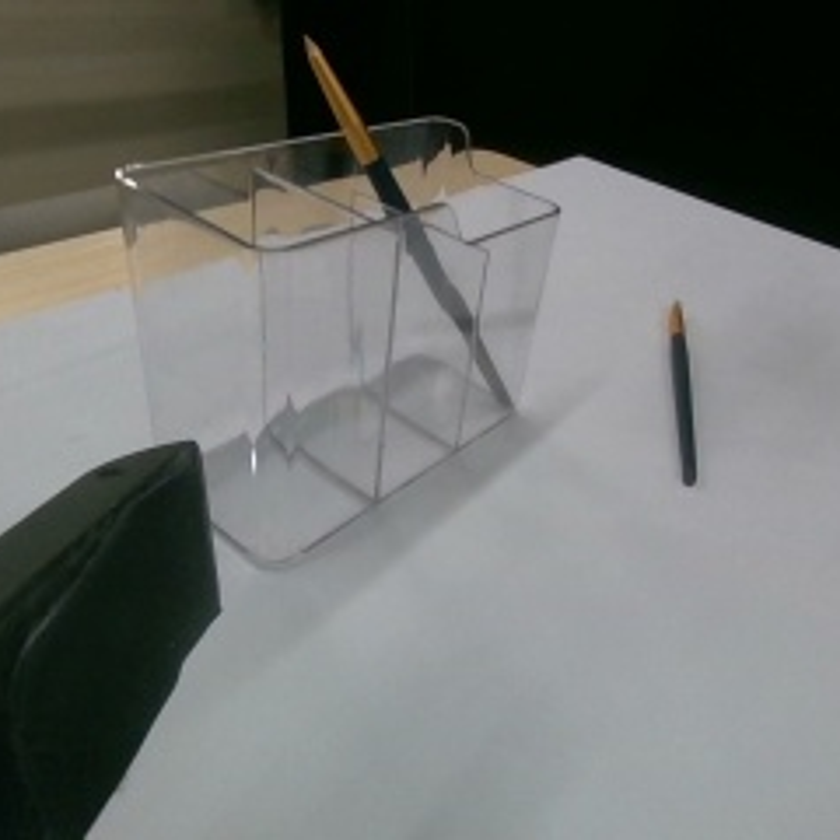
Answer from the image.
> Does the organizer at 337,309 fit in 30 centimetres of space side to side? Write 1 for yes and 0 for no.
1
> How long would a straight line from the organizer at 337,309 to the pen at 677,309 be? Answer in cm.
24.5 centimetres
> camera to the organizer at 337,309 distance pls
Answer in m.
It's roughly 0.189 metres from the lens.
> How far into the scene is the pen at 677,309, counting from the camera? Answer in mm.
Estimated at 392 millimetres.
